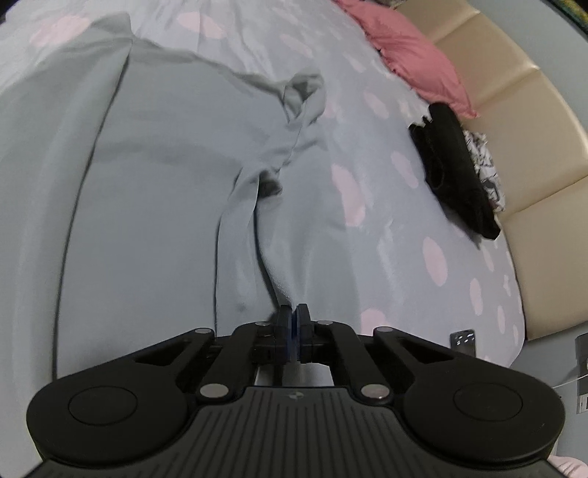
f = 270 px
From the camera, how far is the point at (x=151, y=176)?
About 15.3 cm
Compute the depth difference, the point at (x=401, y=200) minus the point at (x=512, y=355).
About -16.1 cm
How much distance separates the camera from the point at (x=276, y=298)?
About 16.9 cm
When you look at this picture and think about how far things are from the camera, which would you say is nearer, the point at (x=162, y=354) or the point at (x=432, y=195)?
The point at (x=162, y=354)
